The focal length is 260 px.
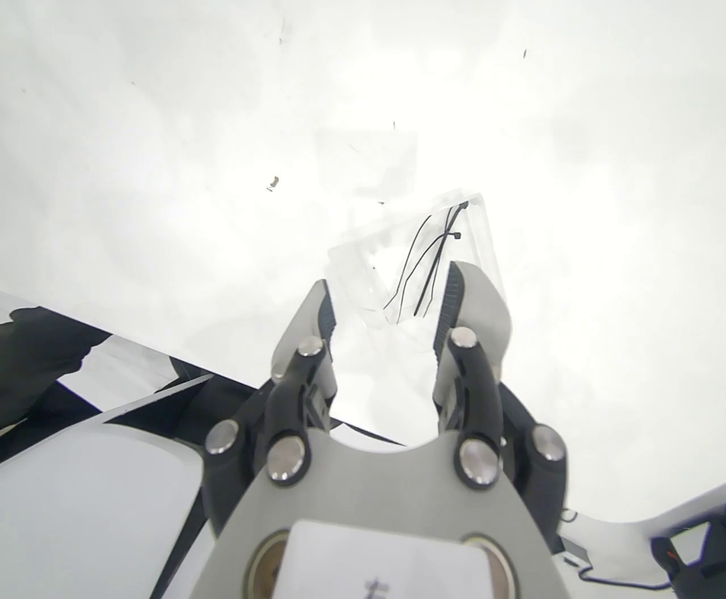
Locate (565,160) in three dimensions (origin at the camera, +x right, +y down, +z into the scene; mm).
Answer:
(112, -74, 157)

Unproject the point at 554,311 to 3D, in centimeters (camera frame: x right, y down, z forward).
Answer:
(13.4, 2.4, 19.8)

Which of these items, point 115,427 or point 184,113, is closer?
point 184,113

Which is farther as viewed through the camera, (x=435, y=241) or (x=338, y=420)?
(x=338, y=420)

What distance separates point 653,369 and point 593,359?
1.91 inches

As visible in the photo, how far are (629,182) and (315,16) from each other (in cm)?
20.9

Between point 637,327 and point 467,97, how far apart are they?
21.2 cm

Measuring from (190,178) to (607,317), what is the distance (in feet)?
1.07

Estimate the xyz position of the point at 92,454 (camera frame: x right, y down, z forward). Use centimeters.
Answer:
(-28.8, 17.1, 24.8)

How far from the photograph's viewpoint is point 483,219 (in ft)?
0.57

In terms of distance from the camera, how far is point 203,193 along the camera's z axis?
0.602 feet

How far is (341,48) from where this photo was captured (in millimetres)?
143

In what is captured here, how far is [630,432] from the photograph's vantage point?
24.1 centimetres

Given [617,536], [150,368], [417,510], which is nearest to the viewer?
[417,510]

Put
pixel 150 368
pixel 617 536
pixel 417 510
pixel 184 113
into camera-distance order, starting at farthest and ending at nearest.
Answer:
pixel 617 536, pixel 150 368, pixel 184 113, pixel 417 510

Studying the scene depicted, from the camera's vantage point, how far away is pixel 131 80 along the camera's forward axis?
158mm

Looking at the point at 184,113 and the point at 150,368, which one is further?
the point at 150,368

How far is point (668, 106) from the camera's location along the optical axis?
0.14 metres

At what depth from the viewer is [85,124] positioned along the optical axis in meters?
0.17

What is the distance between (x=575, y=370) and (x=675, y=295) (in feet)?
0.29

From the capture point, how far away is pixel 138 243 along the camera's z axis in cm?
20.5

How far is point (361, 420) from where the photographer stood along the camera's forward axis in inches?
10.61

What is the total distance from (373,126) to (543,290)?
0.17 meters
